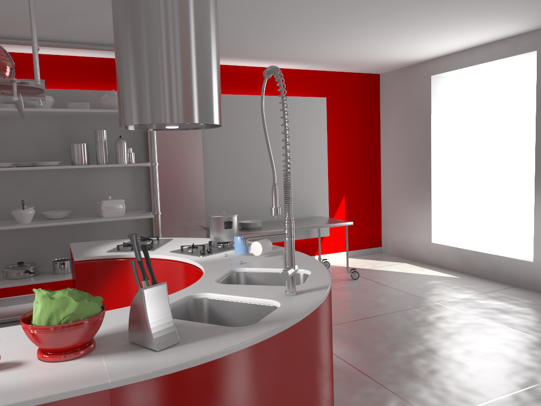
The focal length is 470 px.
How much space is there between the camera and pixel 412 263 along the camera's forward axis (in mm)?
6194

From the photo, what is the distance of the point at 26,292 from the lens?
4959mm

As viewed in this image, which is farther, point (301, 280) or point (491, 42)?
point (491, 42)

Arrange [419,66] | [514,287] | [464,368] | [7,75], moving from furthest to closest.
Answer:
[419,66], [514,287], [464,368], [7,75]

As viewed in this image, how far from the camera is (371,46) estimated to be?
5.02m

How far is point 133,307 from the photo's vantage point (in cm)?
139

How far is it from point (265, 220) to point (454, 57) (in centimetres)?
295

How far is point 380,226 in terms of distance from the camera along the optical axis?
22.7ft

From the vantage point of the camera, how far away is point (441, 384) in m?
2.91

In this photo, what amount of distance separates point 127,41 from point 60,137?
2.42 m

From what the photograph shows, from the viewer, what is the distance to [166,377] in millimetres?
1246

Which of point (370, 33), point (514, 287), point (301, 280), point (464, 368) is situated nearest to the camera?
point (301, 280)

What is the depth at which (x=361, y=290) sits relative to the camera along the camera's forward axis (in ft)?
16.5

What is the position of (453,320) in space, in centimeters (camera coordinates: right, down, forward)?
(157, 101, 402)

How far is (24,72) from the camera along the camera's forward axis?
4.81 m

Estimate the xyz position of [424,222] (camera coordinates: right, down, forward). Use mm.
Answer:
(2011, 252, 6118)

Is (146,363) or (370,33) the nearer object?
(146,363)

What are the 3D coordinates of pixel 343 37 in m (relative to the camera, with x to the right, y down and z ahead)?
(0.72, -1.63, 4.63)

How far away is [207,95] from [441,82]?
4.11 m

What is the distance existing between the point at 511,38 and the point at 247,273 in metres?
4.10

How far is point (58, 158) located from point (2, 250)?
1.05 meters

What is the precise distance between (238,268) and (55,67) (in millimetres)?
3747

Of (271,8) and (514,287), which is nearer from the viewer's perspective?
(271,8)
